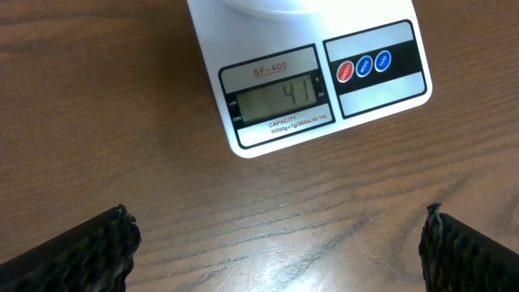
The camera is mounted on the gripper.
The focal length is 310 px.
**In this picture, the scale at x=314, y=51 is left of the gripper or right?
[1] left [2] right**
2

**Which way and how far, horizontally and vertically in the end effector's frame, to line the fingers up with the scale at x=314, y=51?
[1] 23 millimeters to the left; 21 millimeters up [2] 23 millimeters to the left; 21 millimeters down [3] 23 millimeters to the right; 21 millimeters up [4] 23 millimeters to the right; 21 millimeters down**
3

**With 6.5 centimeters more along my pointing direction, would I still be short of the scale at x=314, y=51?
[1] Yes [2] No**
1

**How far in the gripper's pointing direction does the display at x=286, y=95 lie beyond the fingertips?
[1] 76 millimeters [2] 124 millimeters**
2

